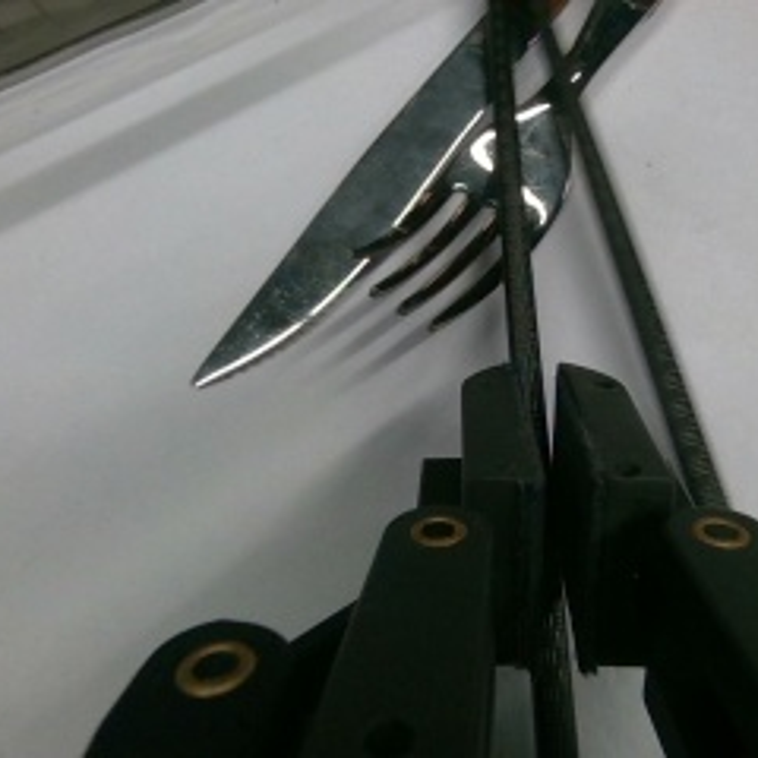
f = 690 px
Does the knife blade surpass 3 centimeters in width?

no

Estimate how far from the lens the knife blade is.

approx. 13.0 centimeters

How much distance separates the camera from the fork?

approx. 13.7 centimeters

